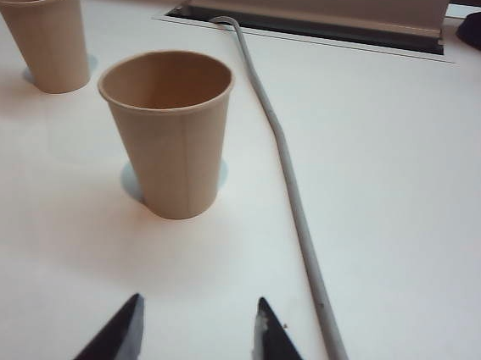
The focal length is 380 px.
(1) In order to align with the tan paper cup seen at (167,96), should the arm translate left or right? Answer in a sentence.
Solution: The tan paper cup seen at (167,96) is positioned to the gripper's left.
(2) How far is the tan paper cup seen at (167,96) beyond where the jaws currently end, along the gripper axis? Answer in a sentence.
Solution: In the pointing direction, the distance still to close between the jaws and the tan paper cup seen at (167,96) is 18.3 centimetres.
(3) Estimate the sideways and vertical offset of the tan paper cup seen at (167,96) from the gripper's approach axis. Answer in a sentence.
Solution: In the gripper's frame, pointing the fingers straight at the tan paper cup seen at (167,96) calls for a shift of 4.0 centimetres to the left and 2.2 centimetres down.
